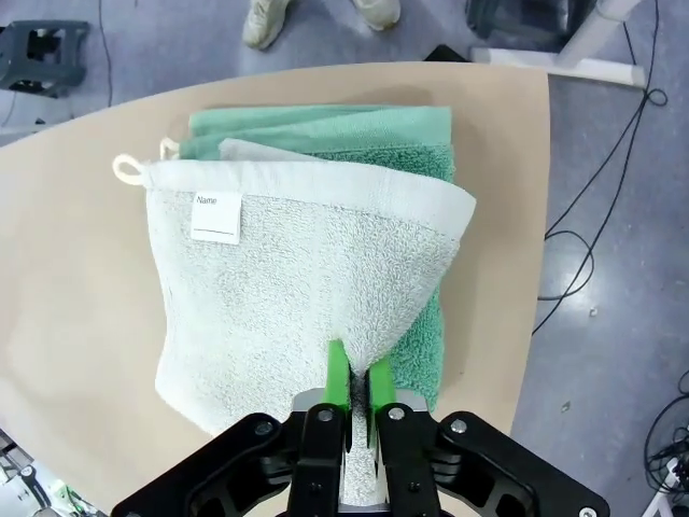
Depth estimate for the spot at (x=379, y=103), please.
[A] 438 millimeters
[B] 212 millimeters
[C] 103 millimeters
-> [B]
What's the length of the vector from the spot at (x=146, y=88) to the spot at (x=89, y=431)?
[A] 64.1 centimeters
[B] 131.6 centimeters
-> [B]
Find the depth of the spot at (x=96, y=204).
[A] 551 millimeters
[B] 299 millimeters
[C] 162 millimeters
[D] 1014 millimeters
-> [B]
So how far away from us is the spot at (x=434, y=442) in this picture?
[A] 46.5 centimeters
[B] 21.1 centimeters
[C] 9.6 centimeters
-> [C]
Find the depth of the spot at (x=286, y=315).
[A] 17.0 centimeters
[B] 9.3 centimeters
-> [A]
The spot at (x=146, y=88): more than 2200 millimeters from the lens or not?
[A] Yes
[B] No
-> [B]
